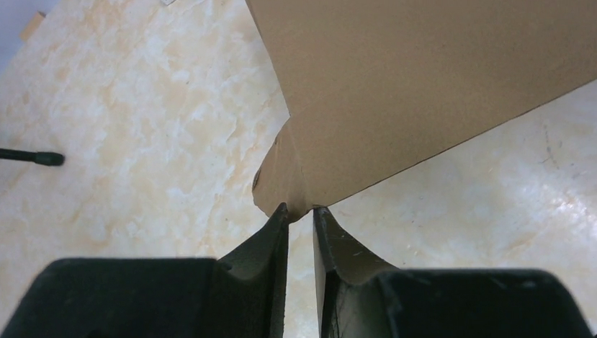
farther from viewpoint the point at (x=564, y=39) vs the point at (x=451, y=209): point at (x=451, y=209)
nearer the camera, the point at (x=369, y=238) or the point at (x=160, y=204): point at (x=369, y=238)
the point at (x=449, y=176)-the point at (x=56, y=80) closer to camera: point at (x=449, y=176)
